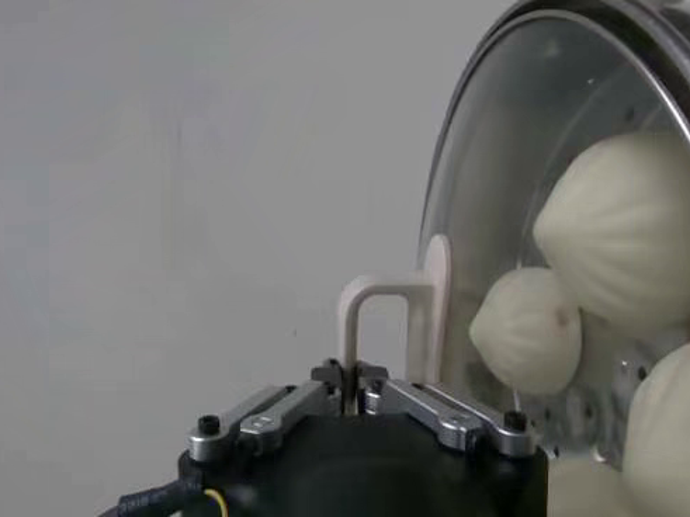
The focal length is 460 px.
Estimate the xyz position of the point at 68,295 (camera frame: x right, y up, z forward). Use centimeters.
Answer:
(-32.3, -4.3, 52.0)

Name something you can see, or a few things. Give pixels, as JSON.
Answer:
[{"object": "glass", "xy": [502, 170]}]

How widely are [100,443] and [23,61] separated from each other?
0.449 metres

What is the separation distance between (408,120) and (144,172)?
0.300m

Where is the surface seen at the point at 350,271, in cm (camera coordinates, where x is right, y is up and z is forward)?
(0.6, -1.5, 53.7)

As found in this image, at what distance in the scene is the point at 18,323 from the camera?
52.1cm

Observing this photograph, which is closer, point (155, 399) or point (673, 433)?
point (673, 433)

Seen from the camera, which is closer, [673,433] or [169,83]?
[673,433]

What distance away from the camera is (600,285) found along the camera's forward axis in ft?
0.605

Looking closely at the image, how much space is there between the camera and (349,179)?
1.717 ft

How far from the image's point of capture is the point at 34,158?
49.6cm

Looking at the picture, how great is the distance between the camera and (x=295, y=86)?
0.503m

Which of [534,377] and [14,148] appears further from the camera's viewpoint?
[14,148]

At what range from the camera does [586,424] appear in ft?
0.835

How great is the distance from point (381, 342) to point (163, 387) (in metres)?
0.267

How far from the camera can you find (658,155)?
187mm

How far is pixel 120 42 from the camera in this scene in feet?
1.595

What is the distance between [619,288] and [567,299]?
0.075 m
